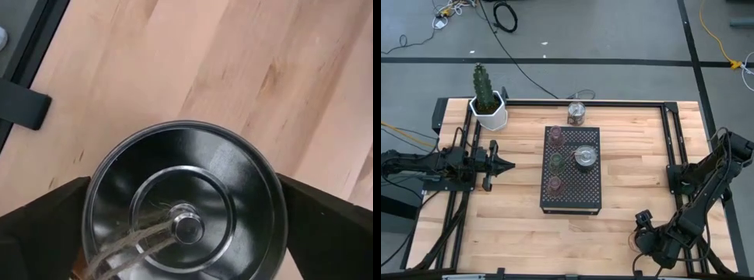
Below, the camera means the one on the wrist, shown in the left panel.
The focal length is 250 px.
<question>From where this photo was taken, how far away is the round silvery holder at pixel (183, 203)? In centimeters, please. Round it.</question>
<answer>10 centimetres</answer>
